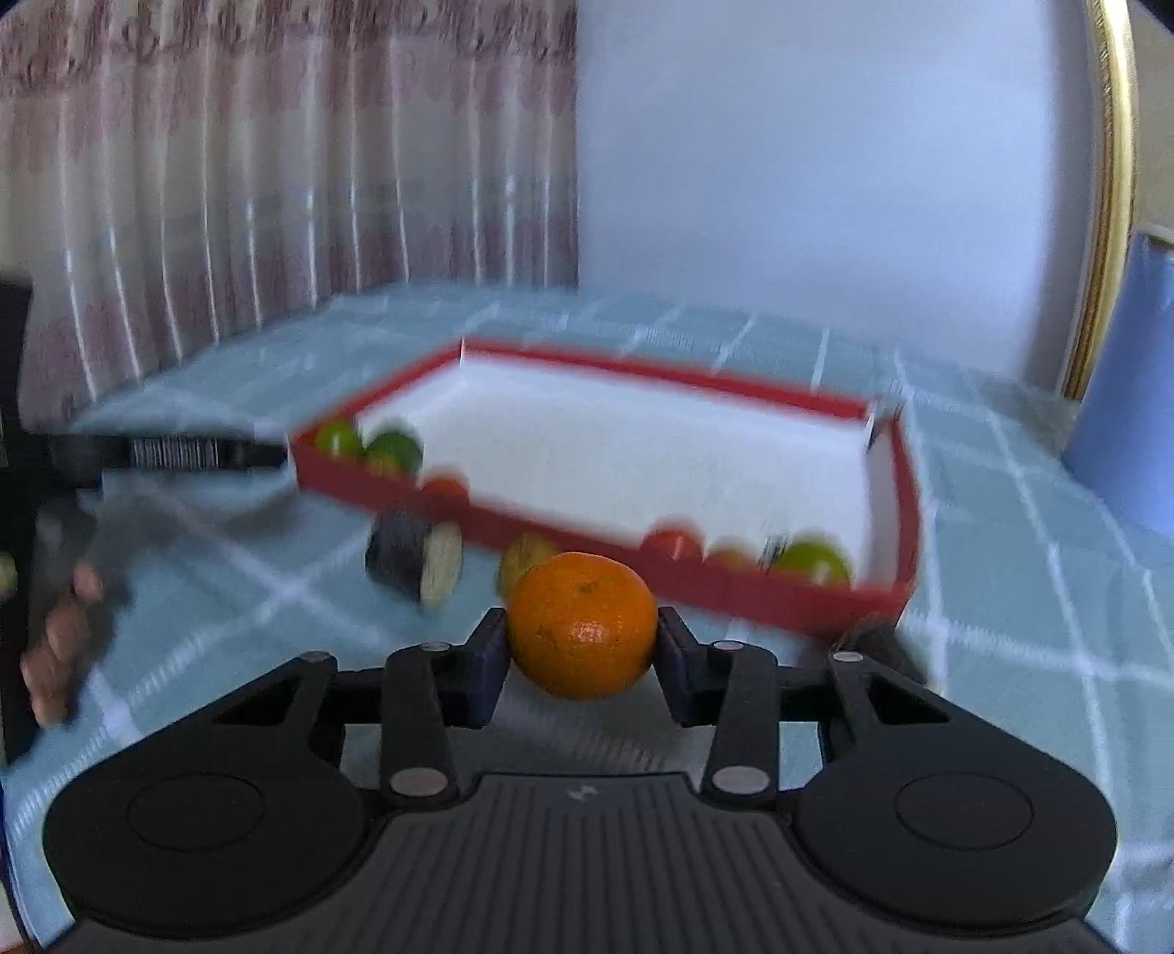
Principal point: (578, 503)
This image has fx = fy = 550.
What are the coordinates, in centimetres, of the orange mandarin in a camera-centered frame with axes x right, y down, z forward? (0.1, 2.6, 10.4)
